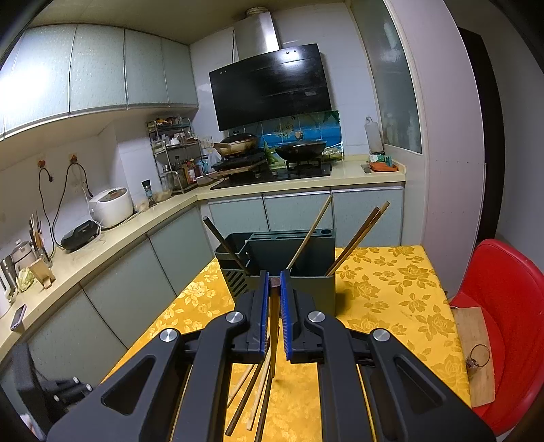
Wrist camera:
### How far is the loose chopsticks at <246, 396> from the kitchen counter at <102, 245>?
The Euclidean distance from the loose chopsticks at <246, 396> to the kitchen counter at <102, 245> measures 88.9 centimetres.

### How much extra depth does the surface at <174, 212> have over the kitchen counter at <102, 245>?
The range offset of the surface at <174, 212> beyond the kitchen counter at <102, 245> is 34.0 centimetres.

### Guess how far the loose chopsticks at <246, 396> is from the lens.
The camera sees the loose chopsticks at <246, 396> at a depth of 24.4 centimetres.

